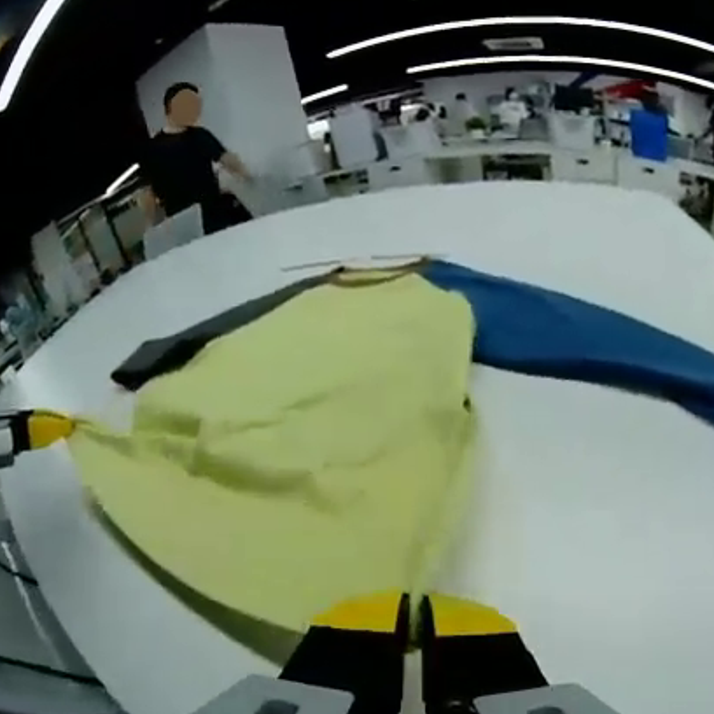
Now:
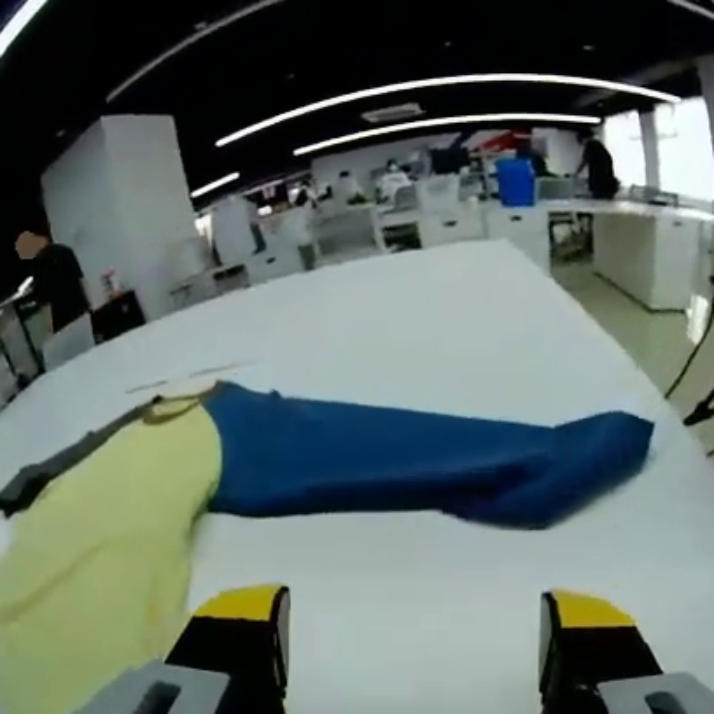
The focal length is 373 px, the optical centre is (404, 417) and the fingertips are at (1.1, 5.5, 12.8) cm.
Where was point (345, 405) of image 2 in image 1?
[575, 299]
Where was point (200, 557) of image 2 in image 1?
[478, 398]
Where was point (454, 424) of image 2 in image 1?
[675, 343]
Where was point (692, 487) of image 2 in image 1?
out of view
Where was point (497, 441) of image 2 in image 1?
[712, 367]
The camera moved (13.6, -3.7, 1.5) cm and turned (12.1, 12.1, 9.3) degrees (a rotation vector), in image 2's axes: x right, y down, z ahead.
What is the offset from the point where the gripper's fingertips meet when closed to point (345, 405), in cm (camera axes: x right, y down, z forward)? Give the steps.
In image 1: (575, 299)
Lens distortion: too large to triangulate
Depth ≈ 31.1 cm
Right of the camera = (x − centre x) × depth / focal length = (345 − 404) × 31.1 / 373 = -4.9 cm
Down from the camera = (y − centre y) × depth / focal length = (405 − 417) × 31.1 / 373 = -1.0 cm
Offset = (right, down, depth) − fingertips = (-4.9, -1.0, 31.1) − (1.1, 5.5, 12.8) = (-6.0, -6.5, 18.3) cm
Between the fingers? no
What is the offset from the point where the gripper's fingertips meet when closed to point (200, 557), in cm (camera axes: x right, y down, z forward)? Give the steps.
In image 1: (478, 398)
Lens distortion: too large to triangulate
Depth ≈ 20.1 cm
Right of the camera ≈ -13.1 cm
Down from the camera ≈ 8.9 cm
Offset = (right, down, depth) − fingertips = (-13.1, 8.9, 20.1) − (1.1, 5.5, 12.8) = (-14.2, 3.4, 7.3) cm
Between the fingers? no
